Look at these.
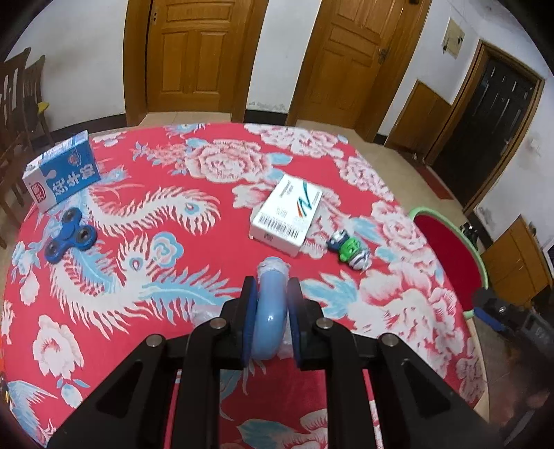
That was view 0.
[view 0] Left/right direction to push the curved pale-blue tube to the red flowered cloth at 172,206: left.
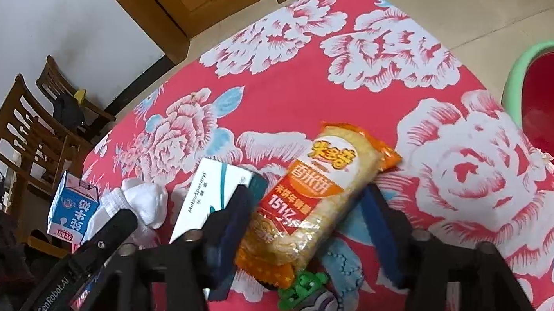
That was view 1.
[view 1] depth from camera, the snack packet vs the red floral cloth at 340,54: closer
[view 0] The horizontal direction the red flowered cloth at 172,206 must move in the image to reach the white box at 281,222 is right.
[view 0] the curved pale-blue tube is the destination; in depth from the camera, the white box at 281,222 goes closer
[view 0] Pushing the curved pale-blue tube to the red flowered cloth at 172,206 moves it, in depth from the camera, farther
